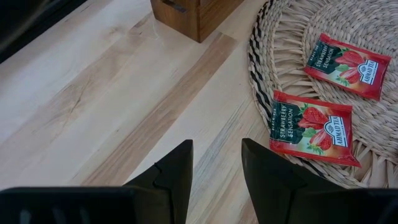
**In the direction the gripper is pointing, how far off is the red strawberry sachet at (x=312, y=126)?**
The red strawberry sachet at (x=312, y=126): 0.072 m.

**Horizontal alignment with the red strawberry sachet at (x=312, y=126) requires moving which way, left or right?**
The red strawberry sachet at (x=312, y=126)? right.

